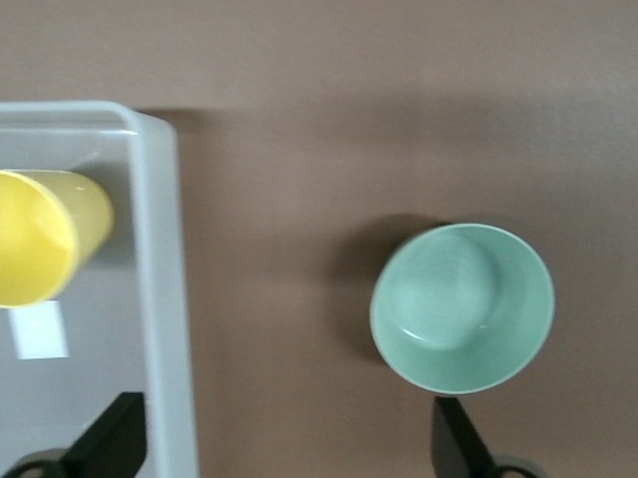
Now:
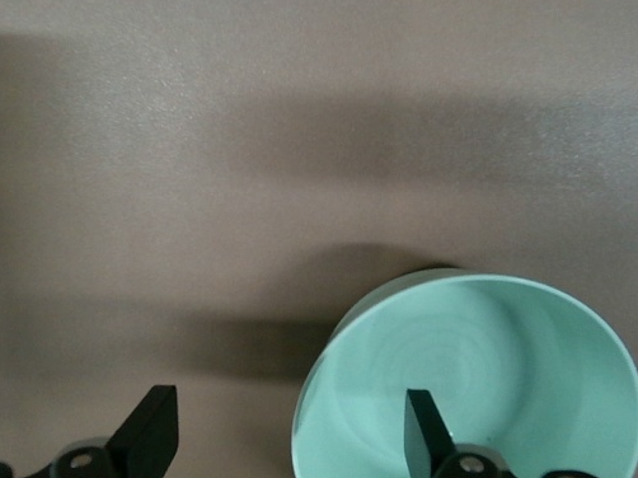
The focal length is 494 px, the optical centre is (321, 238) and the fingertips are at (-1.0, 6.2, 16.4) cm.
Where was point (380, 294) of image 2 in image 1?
[411, 237]
